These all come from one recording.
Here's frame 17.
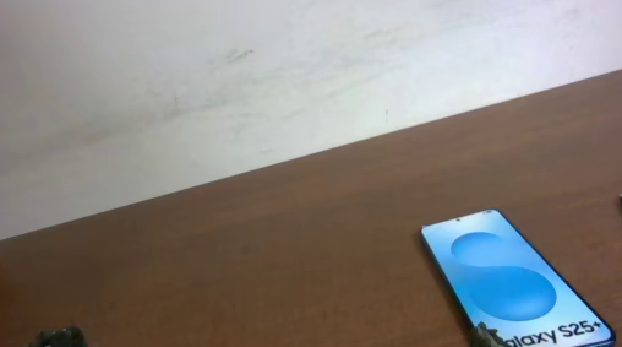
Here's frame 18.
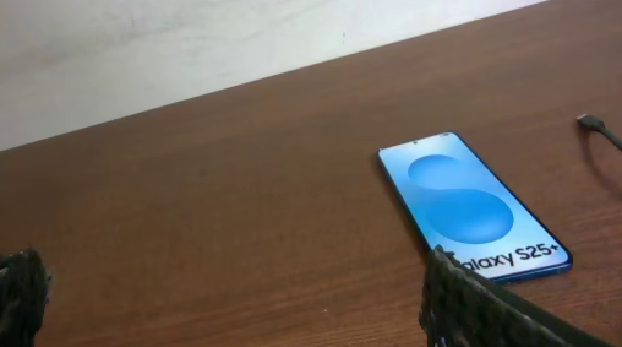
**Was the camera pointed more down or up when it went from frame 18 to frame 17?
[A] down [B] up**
B

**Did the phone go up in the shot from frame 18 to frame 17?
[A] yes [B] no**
B

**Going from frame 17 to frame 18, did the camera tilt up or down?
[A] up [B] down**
B

